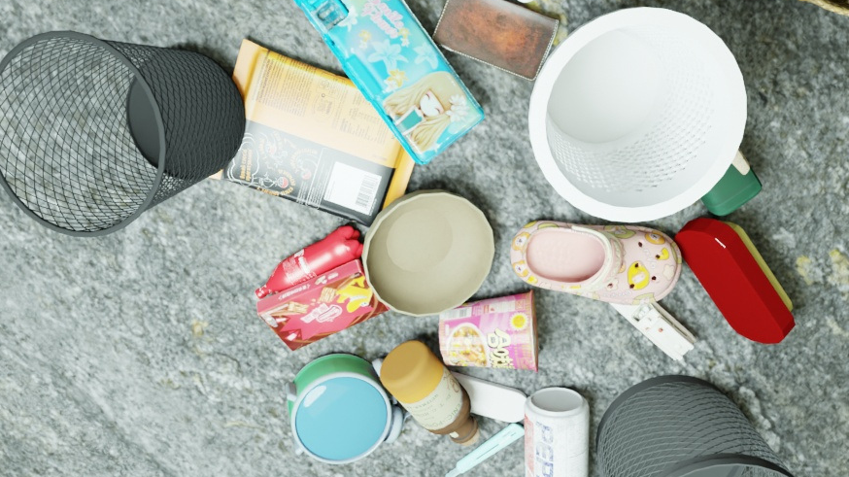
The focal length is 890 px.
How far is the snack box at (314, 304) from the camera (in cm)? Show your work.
Endpoints: (269, 327), (369, 286)
Actual size ~ 12.7 cm
Size in the image = sqrt((369 - 269)**2 + (327 - 286)**2) = 108 px
Distance from the camera = focal length * actual size / size in the image = 890 * 12.7 / 108 = 104.7 cm
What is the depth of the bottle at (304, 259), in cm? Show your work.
Endpoints: (255, 290), (362, 245)
Actual size ~ 13.6 cm
Size in the image = sqrt((362 - 255)**2 + (290 - 245)**2) = 116 px
Distance from the camera = focal length * actual size / size in the image = 890 * 13.6 / 116 = 104.3 cm
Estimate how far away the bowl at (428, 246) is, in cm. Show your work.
Endpoints: (362, 253), (495, 253)
Actual size ~ 15.2 cm
Size in the image = 495 - 362 = 133 px
Distance from the camera = focal length * actual size / size in the image = 890 * 15.2 / 133 = 101.7 cm
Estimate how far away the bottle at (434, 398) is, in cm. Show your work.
Endpoints: (392, 349), (474, 441)
Actual size ~ 14.7 cm
Size in the image = sqrt((474 - 392)**2 + (441 - 349)**2) = 123 px
Distance from the camera = focal length * actual size / size in the image = 890 * 14.7 / 123 = 106.4 cm
